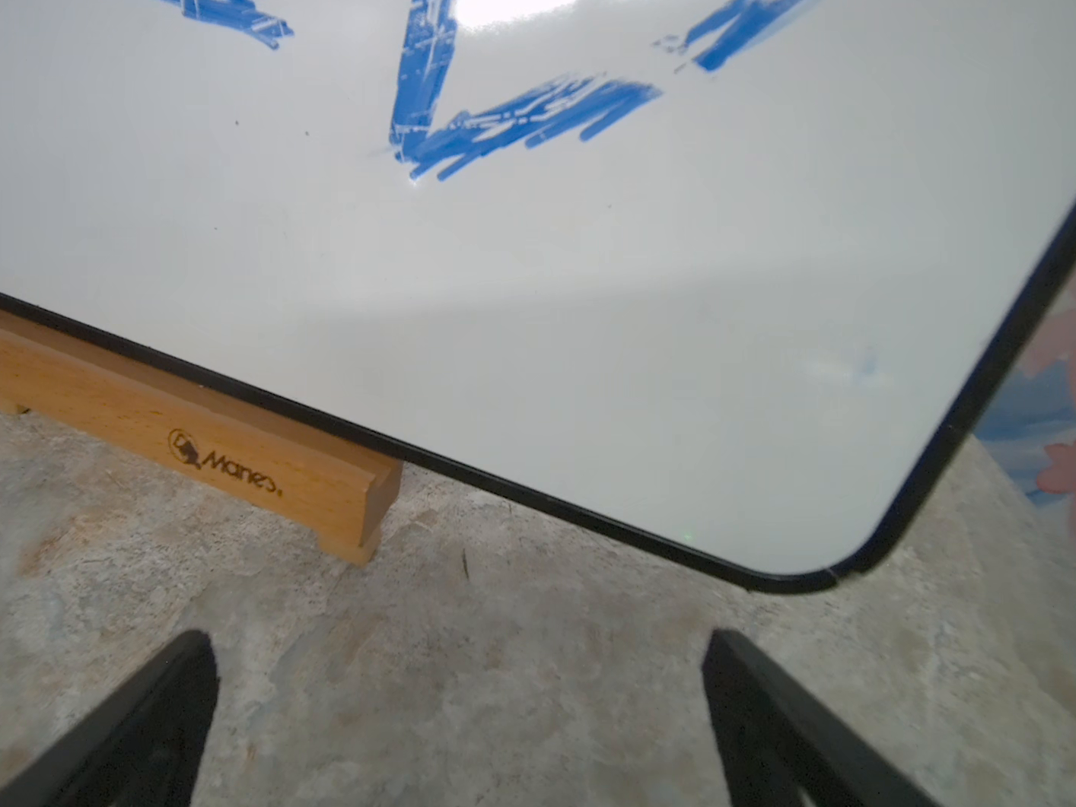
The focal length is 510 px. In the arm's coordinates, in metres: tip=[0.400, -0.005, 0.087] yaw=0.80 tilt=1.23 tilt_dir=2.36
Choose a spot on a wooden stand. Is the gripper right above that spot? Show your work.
Wooden stand: at (214, 437)
Spot straight below the gripper: (457, 744)
Gap right in the picture: about -0.071 m
Gap up in the picture: about 0.054 m
Picture right, in the arm's axes = (cos(yaw), sin(yaw)) = (cos(0.80), sin(0.80)) = (0.697, 0.717)
Picture up, in the arm's axes = (-sin(yaw), cos(yaw)) = (-0.717, 0.697)
Move = gap right * picture right + gap up * picture up = -0.071 * (0.697, 0.717) + 0.054 * (-0.717, 0.697) = (-0.088, -0.013) m
Target = tip + move = (0.400, -0.005) + (-0.088, -0.013) = (0.312, -0.018) m
Length of the move = sqrt((-0.088)^2 + (-0.013)^2) = 0.089 m
Lined up (within 0.02 m)? 0.089 >= 0.02, so no
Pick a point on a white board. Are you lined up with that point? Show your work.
White board: at (676, 317)
Spot straight below the gripper: (457, 744)
Gap right in the picture: about 0.045 m
Gap up in the picture: about 0.060 m
Picture right, in the arm's axes = (cos(yaw), sin(yaw)) = (cos(0.80), sin(0.80)) = (0.697, 0.717)
Picture up, in the arm's axes = (-sin(yaw), cos(yaw)) = (-0.717, 0.697)
Move = gap right * picture right + gap up * picture up = 0.045 * (0.697, 0.717) + 0.060 * (-0.717, 0.697) = (-0.012, 0.074) m
Target = tip + move = (0.400, -0.005) + (-0.012, 0.074) = (0.388, 0.069) m
Length of the move = sqrt((-0.012)^2 + 0.074^2) = 0.075 m
Lined up (within 0.02 m)? 0.075 >= 0.02, so no
